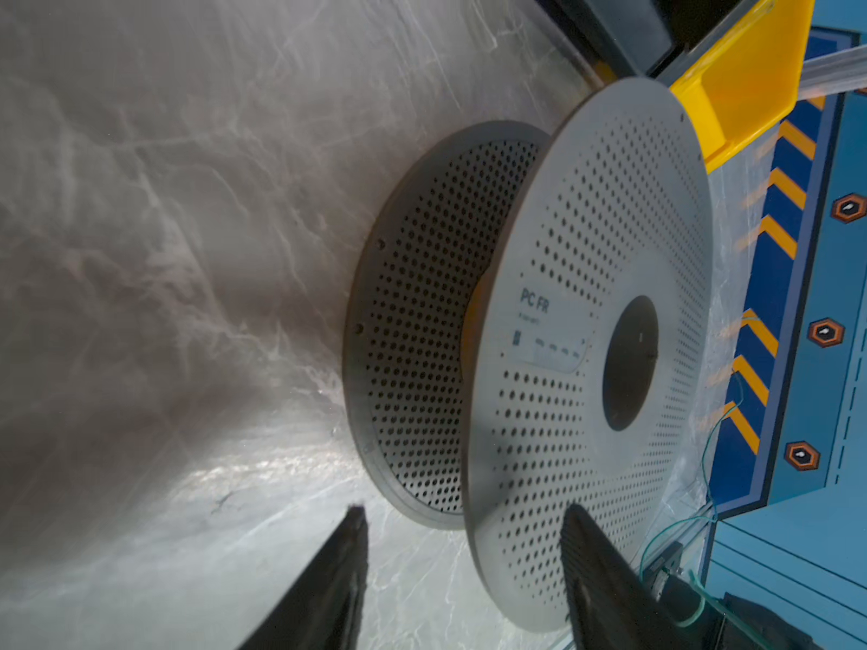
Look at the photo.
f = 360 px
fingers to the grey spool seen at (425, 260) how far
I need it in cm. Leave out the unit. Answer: 9.2
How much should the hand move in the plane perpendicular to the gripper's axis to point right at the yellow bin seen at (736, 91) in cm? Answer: right: 20.8; up: 10.8
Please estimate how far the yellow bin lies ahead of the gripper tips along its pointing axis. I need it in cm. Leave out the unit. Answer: 25.5
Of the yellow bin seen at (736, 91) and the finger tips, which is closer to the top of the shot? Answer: the yellow bin seen at (736, 91)
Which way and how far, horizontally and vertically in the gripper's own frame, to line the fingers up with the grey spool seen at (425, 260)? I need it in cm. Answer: left: 1.6; up: 4.1
